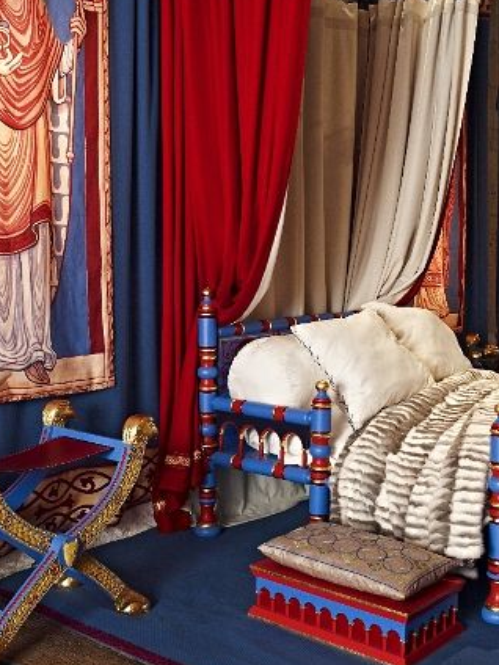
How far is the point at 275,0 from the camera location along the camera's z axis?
3298mm

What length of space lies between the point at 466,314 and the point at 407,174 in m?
1.52

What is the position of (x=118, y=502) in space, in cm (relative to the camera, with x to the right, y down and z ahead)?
(-43, 56, 298)

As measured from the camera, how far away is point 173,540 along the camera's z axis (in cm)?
369

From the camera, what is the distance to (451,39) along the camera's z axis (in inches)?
163

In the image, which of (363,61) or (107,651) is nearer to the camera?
(107,651)

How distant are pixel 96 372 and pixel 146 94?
1.13 metres

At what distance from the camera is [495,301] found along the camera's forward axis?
630 cm

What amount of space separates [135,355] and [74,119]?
3.21 ft

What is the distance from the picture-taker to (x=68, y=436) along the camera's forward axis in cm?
322

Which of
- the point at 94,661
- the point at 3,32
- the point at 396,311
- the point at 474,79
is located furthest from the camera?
the point at 474,79

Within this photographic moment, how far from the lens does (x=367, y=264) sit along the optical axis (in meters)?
4.56

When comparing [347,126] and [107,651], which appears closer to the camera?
[107,651]

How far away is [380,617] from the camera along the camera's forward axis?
2.68 metres

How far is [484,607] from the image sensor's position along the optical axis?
3.01 metres

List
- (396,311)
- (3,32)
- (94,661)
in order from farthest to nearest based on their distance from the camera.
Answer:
(396,311) > (3,32) > (94,661)

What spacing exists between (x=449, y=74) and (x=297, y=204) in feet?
3.06

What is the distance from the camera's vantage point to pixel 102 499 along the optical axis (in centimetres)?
295

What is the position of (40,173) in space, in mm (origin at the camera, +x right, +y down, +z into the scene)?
(-774, -589, 3317)

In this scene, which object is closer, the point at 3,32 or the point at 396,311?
the point at 3,32

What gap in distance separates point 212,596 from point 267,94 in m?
1.83

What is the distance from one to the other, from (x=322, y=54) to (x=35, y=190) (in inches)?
67.1

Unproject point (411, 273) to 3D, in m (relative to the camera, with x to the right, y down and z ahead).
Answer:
(0.81, -0.29, 4.48)
